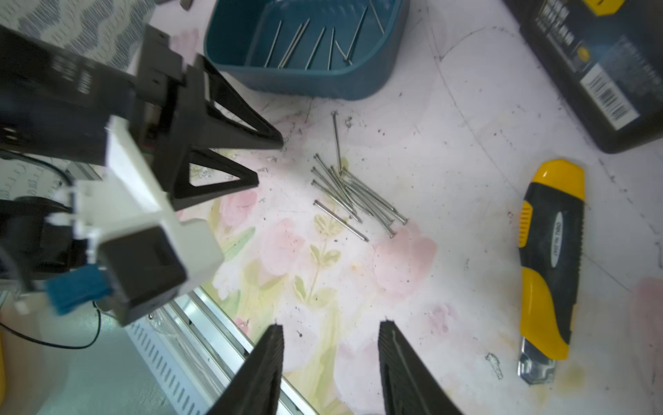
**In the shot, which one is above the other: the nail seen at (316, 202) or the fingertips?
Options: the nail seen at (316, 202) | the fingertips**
the nail seen at (316, 202)

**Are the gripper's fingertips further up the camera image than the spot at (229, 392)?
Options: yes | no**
yes

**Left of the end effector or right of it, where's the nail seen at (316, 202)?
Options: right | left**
left

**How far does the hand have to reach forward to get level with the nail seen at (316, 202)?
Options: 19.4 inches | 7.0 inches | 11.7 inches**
7.0 inches

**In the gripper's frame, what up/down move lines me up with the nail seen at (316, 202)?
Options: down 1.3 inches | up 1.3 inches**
down 1.3 inches

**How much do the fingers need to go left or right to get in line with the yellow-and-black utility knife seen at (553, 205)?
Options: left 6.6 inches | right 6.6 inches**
right 6.6 inches

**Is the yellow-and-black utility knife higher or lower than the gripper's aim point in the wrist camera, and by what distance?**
Up 0.4 inches

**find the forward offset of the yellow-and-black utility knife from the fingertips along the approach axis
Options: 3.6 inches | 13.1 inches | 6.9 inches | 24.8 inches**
3.6 inches

